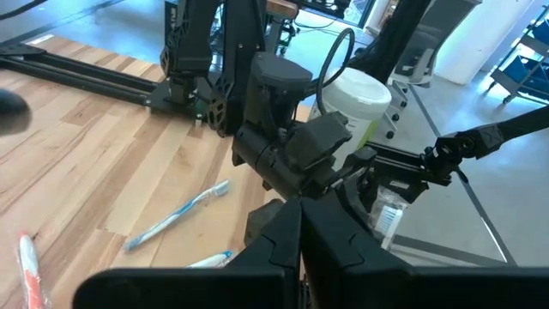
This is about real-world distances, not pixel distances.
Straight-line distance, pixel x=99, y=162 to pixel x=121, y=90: 20.7 cm.
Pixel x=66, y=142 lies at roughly 46.9 cm from the camera.
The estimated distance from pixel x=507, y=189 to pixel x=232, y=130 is 281.4 cm.
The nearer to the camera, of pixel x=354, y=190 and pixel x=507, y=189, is pixel x=354, y=190.
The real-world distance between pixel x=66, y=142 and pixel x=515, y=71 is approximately 490.1 cm.
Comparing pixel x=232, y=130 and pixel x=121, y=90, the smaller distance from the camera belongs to pixel x=232, y=130.
